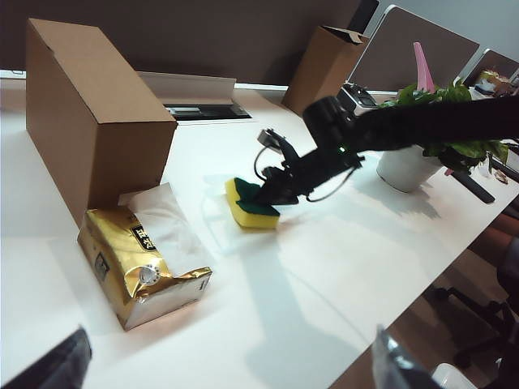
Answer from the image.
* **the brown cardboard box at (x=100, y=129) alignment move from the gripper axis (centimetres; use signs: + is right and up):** -16, -4
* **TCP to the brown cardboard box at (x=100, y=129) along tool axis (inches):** 12
